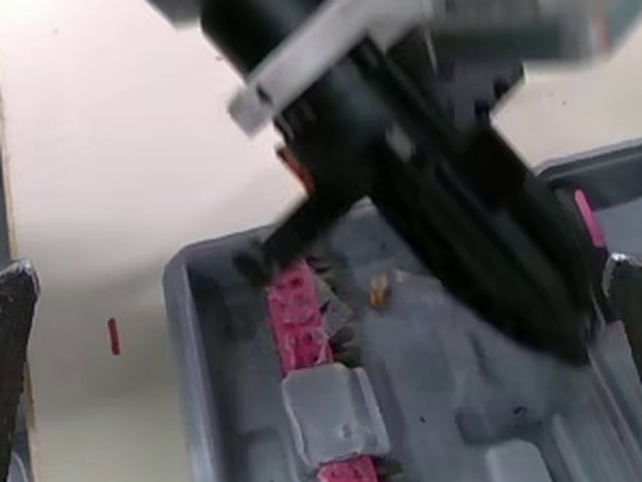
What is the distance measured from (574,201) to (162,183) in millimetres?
161

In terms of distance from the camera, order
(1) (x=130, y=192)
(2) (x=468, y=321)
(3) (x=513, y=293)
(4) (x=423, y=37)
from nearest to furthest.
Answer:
(4) (x=423, y=37)
(3) (x=513, y=293)
(2) (x=468, y=321)
(1) (x=130, y=192)

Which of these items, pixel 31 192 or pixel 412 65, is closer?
pixel 412 65

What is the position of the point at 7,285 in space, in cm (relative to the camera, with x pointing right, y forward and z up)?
(-3.5, 9.3, -0.5)

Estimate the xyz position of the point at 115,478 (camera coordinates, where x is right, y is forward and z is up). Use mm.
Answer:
(-67, 270, -77)

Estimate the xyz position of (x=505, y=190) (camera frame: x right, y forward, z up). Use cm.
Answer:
(4.8, 22.7, 1.3)

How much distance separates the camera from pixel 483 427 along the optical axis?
0.258m

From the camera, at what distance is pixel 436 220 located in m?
0.222

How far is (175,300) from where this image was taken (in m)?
0.287

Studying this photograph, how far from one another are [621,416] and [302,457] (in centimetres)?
9.2

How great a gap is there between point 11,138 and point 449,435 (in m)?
0.240

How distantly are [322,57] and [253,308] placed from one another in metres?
0.122

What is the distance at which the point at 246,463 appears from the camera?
0.259 meters

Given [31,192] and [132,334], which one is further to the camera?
[31,192]

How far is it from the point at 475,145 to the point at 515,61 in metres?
0.034

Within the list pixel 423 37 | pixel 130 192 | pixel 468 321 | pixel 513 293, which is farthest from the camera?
pixel 130 192

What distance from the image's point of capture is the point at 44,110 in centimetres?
38.4

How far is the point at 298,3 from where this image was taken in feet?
0.666

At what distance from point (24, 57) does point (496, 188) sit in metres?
0.280

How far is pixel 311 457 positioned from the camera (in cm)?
24.8

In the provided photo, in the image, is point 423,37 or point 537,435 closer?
point 423,37

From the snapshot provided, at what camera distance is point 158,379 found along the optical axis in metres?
0.290

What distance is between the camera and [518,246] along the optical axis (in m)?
0.229
